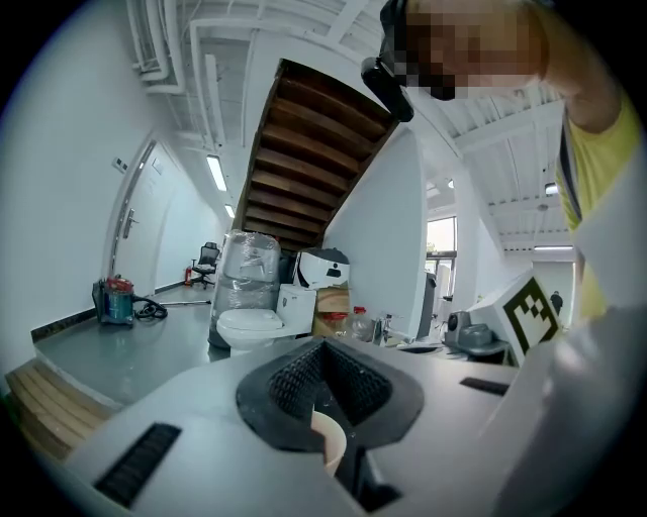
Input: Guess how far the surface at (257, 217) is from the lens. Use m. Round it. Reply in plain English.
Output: I'd say 2.0 m.
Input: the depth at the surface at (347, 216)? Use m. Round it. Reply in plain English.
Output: 2.1 m from the camera.
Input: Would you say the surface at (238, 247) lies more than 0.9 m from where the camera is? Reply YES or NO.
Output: YES
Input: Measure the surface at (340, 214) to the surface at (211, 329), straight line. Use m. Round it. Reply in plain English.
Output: Somewhere around 2.2 m.
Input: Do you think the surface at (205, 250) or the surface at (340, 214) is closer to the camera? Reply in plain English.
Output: Should be the surface at (340, 214).
